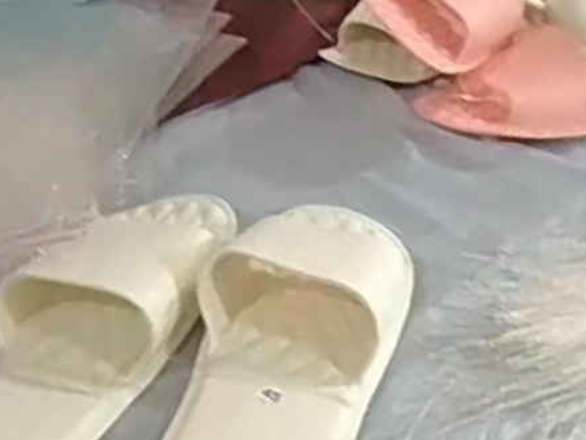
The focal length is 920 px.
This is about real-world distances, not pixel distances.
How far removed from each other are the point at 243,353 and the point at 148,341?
0.053m

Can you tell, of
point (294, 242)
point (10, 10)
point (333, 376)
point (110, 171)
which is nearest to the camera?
point (333, 376)

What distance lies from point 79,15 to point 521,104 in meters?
0.444

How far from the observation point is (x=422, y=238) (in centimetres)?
63.0

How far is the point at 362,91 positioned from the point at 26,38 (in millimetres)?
339

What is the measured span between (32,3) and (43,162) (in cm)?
26.4

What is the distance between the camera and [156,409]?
1.635 feet

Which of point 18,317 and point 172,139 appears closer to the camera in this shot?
point 18,317

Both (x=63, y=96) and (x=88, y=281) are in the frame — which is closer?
(x=88, y=281)

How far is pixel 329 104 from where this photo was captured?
2.405 ft

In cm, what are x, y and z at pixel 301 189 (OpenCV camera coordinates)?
(0.6, -2.2, 66.3)

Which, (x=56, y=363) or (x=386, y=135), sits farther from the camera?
(x=386, y=135)

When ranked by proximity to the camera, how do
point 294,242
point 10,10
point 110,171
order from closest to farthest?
point 294,242 → point 110,171 → point 10,10

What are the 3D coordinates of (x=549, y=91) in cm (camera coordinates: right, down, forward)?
(18.8, -9.4, 67.4)

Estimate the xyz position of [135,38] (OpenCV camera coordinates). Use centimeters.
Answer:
(-13.0, -15.0, 76.8)

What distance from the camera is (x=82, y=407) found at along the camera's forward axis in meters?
0.492

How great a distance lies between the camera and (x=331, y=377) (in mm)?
496

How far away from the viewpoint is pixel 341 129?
708mm

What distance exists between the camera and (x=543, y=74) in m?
0.678

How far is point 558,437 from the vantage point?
0.473 meters

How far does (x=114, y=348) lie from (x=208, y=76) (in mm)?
333

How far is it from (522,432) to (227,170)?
1.008ft

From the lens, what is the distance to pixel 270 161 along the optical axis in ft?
2.273
